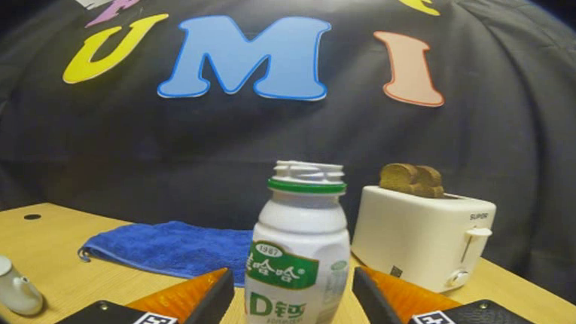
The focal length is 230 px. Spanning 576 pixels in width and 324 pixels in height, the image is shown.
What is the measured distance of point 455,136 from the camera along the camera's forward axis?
1.495ft

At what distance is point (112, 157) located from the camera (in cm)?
40.7

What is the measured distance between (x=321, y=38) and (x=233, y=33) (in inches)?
7.51

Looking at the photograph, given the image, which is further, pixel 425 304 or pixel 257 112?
pixel 257 112

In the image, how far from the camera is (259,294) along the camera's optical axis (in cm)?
11.1

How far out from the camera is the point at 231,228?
1.445 feet

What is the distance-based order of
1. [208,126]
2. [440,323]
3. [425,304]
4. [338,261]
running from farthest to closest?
1. [208,126]
2. [338,261]
3. [425,304]
4. [440,323]

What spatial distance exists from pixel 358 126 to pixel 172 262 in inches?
16.79

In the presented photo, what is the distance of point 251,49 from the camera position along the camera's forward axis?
419 mm

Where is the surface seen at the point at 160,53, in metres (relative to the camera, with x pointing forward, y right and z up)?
(0.397, -0.282, 0.308)

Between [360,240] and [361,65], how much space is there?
41.3 centimetres

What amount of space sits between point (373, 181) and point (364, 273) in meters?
0.352

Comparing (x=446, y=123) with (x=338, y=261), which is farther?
(x=446, y=123)

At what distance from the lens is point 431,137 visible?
0.454 meters

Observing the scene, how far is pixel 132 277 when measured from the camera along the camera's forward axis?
198mm

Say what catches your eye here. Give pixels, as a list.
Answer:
- water bottle [296,271]

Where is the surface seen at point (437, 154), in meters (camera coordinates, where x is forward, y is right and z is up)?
(0.457, 0.361, 0.040)

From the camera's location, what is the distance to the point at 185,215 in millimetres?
432
